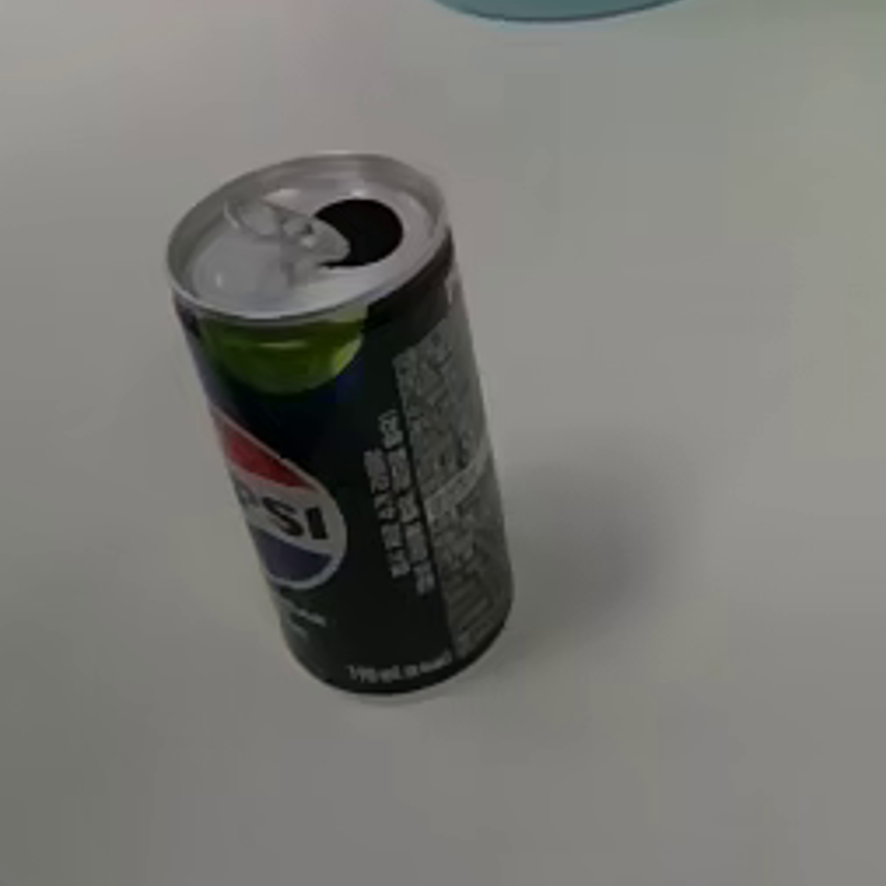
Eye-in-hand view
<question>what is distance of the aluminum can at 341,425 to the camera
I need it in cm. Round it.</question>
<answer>24</answer>
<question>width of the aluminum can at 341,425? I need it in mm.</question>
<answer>50</answer>
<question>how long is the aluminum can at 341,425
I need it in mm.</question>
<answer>112</answer>
